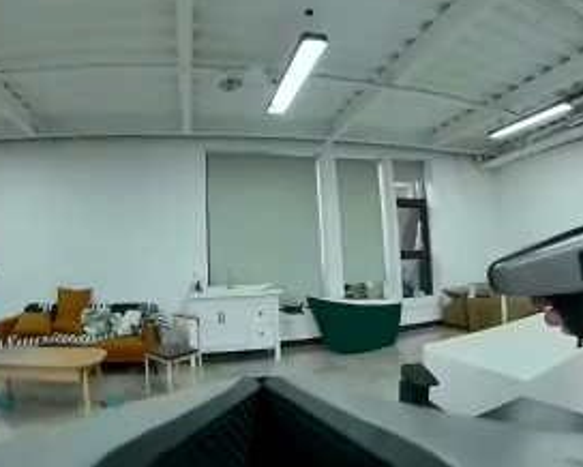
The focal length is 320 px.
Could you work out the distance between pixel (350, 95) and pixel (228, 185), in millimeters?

1861mm.

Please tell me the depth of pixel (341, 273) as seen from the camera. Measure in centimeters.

439.3cm.

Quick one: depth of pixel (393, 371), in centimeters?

299.2cm.

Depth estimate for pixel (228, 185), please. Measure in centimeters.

408.6cm.

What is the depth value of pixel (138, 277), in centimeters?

354.1cm.

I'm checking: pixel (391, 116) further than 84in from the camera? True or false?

True.

